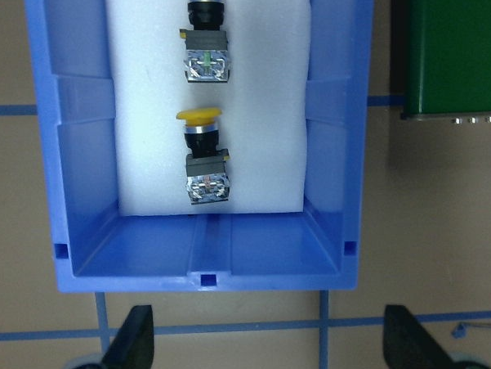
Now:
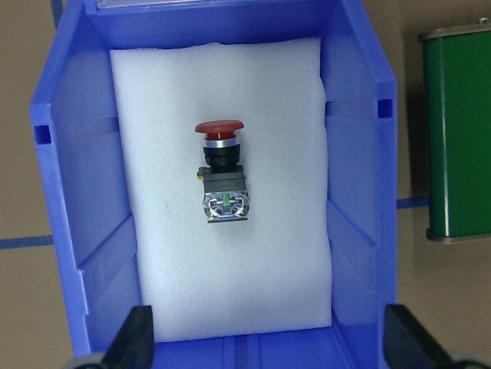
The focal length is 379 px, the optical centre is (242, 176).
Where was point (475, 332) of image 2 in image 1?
out of view
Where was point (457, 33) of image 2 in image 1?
out of view
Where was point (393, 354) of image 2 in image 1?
on the gripper
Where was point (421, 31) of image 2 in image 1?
out of view
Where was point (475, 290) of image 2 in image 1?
out of view
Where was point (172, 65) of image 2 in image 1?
out of view
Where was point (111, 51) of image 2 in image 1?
out of view
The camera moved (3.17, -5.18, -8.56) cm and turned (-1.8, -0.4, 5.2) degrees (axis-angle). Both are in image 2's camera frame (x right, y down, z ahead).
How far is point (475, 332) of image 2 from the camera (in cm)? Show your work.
Match in image 1: out of view, so can't triangulate
Depth: about 38.8 cm
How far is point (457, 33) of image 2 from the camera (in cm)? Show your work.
Match in image 1: out of view, so can't triangulate
Depth: about 26.5 cm
